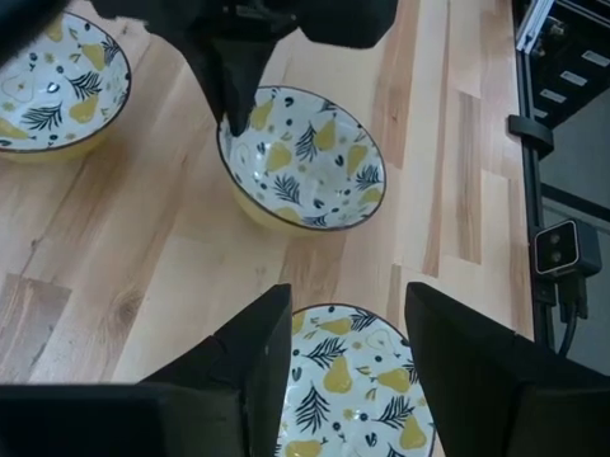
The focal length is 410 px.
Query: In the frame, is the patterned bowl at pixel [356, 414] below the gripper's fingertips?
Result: Yes.
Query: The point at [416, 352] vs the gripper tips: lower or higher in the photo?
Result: In the photo, the point at [416, 352] appears lower than the gripper tips.
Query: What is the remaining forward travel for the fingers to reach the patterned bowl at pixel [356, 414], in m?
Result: Around 0.122m forward.
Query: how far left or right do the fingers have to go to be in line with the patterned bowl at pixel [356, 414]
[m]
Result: About 0.017m right.
